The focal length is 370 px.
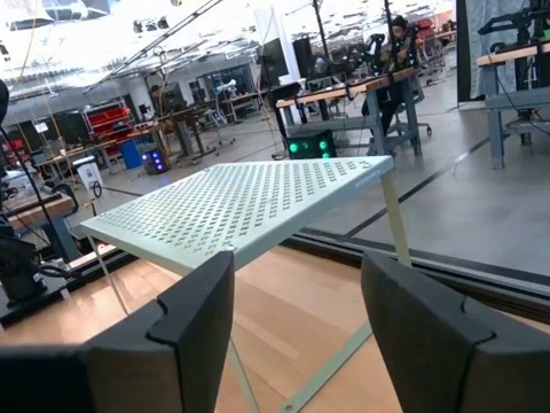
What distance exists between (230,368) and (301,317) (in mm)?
98

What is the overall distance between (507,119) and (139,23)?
157.05 inches

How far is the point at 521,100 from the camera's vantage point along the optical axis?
253.2 cm

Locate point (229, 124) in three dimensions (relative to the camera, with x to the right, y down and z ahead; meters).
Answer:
(-0.614, -1.104, 4.996)

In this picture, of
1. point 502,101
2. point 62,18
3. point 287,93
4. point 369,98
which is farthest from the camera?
point 62,18

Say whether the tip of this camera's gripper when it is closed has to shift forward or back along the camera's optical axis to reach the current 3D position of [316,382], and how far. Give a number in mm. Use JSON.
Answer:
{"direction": "forward", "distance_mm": 218}

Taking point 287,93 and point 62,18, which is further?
point 62,18

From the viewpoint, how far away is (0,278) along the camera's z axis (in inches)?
24.44

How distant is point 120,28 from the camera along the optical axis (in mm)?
4195

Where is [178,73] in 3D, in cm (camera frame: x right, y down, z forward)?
(-121.1, -165.0, 459.2)

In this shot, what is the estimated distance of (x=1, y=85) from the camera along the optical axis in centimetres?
62.5

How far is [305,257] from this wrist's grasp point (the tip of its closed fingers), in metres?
0.449

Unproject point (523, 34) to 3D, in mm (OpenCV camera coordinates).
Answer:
(1653, -1142, 2484)

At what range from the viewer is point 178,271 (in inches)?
10.56

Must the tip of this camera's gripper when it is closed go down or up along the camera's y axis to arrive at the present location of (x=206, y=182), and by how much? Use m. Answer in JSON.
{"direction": "up", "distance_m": 0.048}

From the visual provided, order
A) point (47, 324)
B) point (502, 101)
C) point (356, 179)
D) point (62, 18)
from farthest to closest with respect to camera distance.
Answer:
point (62, 18) > point (502, 101) > point (47, 324) > point (356, 179)

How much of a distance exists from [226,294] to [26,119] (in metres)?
5.029

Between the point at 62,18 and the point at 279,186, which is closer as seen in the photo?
the point at 279,186

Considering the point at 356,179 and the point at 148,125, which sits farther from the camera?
the point at 148,125

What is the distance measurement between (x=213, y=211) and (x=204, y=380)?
0.931 feet

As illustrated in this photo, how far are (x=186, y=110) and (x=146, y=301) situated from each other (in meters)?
4.421

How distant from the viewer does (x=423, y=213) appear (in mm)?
2519

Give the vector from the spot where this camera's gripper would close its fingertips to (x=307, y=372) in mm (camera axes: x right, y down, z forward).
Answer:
(21, 134, 233)

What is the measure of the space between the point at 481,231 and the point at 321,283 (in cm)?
197.7

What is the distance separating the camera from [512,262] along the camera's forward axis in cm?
178.8

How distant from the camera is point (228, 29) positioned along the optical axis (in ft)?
14.716

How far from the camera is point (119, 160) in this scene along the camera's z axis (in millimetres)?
4766
